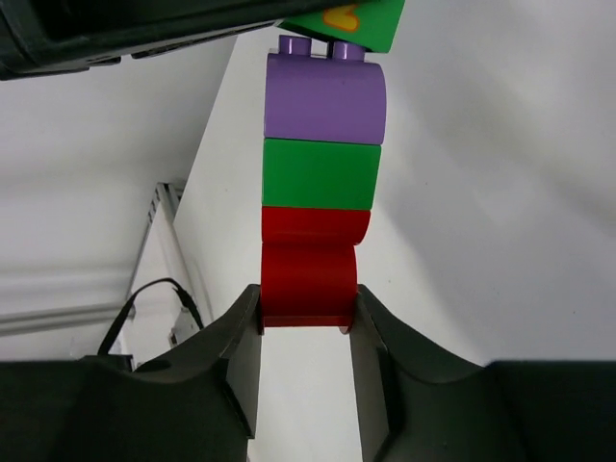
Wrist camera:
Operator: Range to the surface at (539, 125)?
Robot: 189 millimeters
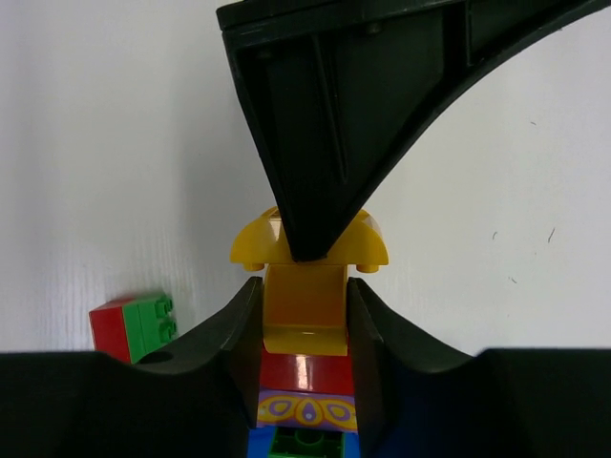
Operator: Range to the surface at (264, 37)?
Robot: 93 millimeters
